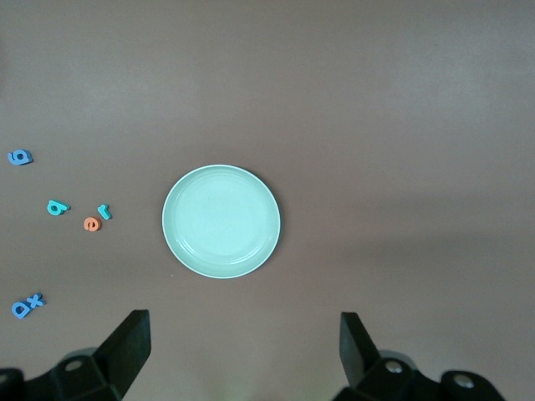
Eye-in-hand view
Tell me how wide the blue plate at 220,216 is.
199 millimetres.
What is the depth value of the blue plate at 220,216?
562 millimetres.
